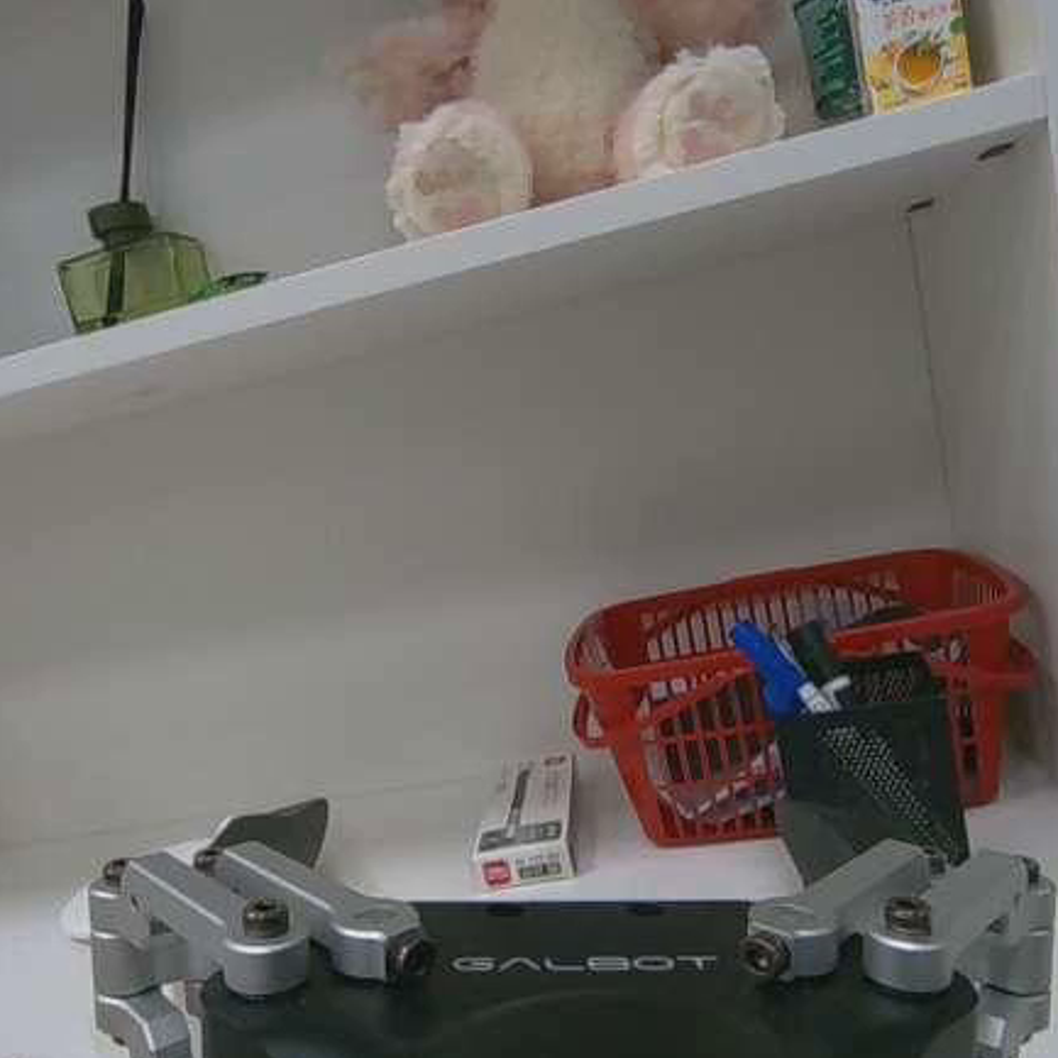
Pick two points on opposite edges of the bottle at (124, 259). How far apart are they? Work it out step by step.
Real size: about 9.6 cm
Opposite edges: (59, 278), (196, 239)
Size in the image = sqrt((196 - 59)^2 + (278 - 239)^2) = 142 px
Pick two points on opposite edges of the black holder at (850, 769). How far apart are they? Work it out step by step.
Real size: about 6.8 cm
Opposite edges: (785, 778), (952, 756)
Size in the image = sqrt((952 - 785)^2 + (778 - 756)^2) = 168 px
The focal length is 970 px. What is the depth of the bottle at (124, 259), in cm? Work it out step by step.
Depth = focal length * real size / size in the image = 970 * 9.6 / 142 = 65.6 cm
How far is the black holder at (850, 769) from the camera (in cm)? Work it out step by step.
Depth = focal length * real size / size in the image = 970 * 6.8 / 168 = 39.3 cm
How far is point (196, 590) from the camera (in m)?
0.726
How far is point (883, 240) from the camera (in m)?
0.597
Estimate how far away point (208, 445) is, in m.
0.699
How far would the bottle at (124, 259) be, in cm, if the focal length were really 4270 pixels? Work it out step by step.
Depth = focal length * real size / size in the image = 4270 * 9.6 / 142 = 288.7 cm
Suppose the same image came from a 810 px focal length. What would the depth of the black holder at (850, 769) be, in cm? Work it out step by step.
Depth = focal length * real size / size in the image = 810 * 6.8 / 168 = 32.8 cm
